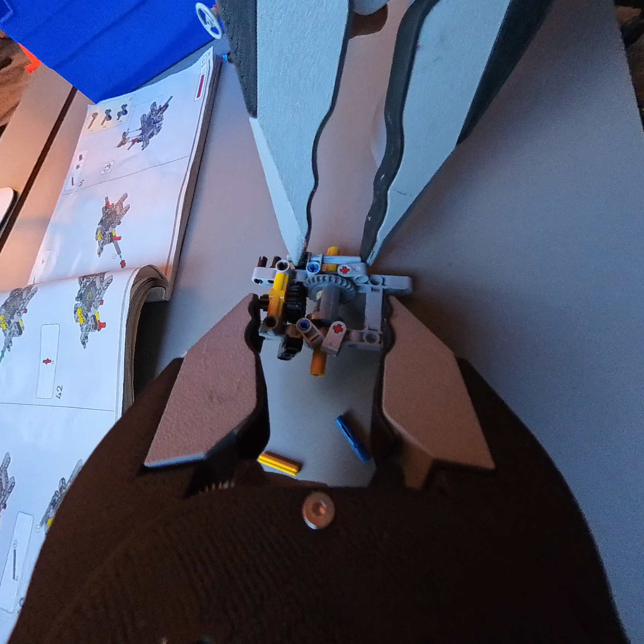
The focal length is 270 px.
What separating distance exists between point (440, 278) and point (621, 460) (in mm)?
102

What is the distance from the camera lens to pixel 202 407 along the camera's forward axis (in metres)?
0.074

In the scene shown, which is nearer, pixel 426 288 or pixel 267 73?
pixel 267 73

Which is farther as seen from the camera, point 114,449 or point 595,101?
point 595,101

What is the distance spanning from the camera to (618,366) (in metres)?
0.113

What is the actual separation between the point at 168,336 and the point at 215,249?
0.244 feet

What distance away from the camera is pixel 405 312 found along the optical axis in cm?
11.5

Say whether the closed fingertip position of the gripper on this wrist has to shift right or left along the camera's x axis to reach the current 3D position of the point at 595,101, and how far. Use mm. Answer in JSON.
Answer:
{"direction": "right", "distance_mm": 148}

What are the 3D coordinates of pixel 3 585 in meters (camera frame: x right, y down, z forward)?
(-0.211, 0.175, 0.179)

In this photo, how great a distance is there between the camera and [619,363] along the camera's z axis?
113mm

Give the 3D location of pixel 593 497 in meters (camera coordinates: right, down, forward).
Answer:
(0.105, 0.068, 0.105)

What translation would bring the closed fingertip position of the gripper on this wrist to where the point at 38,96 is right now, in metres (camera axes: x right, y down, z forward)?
(-0.457, -0.349, 0.284)

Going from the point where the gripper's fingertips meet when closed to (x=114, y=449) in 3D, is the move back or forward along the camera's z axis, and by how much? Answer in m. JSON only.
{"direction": "back", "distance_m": 0.089}

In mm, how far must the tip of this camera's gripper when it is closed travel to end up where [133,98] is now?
368

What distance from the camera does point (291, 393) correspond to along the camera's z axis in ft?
0.514

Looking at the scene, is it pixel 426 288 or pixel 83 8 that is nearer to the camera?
pixel 426 288

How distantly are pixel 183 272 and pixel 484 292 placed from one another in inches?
8.22

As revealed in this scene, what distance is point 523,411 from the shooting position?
0.119 metres

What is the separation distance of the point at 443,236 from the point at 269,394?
0.136 m

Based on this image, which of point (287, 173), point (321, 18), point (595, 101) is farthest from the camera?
point (595, 101)

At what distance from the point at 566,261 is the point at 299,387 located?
5.86 inches

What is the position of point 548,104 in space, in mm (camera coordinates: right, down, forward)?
(129, -124, 154)

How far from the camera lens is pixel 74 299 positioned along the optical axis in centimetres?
20.4

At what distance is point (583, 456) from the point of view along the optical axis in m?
0.109

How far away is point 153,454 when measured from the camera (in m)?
0.062

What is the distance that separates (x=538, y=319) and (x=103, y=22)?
46.1 centimetres

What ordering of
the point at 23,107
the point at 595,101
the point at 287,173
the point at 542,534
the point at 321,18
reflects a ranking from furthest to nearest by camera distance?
the point at 23,107 → the point at 595,101 → the point at 287,173 → the point at 321,18 → the point at 542,534
